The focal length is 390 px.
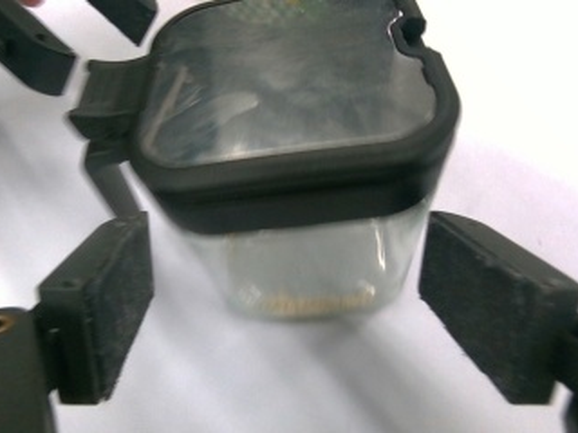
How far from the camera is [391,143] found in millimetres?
77

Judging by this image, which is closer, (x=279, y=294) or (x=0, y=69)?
(x=279, y=294)

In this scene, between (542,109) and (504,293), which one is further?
(542,109)

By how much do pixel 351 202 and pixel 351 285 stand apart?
81mm

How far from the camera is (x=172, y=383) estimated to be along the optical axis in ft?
0.467

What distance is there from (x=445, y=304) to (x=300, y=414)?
0.226 ft

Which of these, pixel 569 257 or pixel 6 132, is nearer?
pixel 569 257

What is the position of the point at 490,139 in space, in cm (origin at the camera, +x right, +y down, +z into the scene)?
(9.2, -3.5, 18.8)

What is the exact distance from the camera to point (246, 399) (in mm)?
137

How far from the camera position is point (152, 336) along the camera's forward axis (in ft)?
0.503

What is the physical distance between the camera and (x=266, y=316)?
0.153 metres

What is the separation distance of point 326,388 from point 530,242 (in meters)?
0.096

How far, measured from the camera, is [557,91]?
19.9 cm

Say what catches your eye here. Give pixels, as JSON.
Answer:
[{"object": "black-rimmed lid", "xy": [293, 154]}]

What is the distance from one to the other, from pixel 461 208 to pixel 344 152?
0.111 m

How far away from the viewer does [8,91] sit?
26.0 cm

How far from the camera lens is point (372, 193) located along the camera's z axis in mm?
79

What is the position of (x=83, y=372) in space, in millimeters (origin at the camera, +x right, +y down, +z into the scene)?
(-36, 27, 65)
